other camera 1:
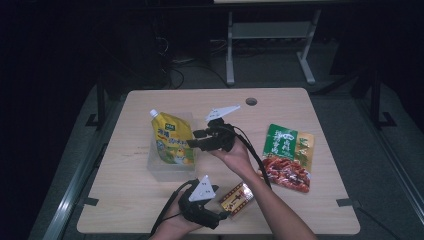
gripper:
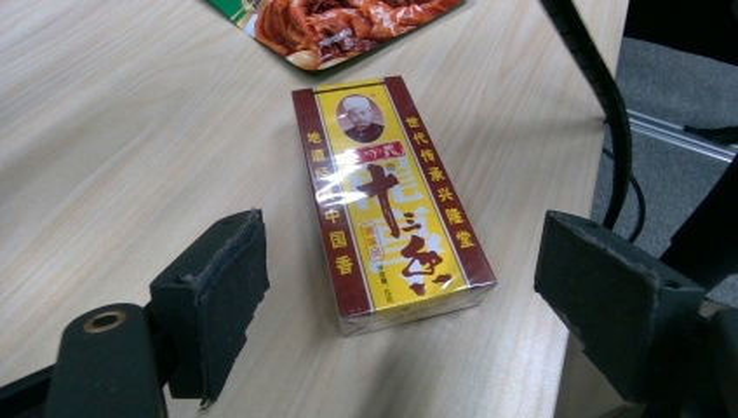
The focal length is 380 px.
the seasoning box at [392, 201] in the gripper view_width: 0.057 m.
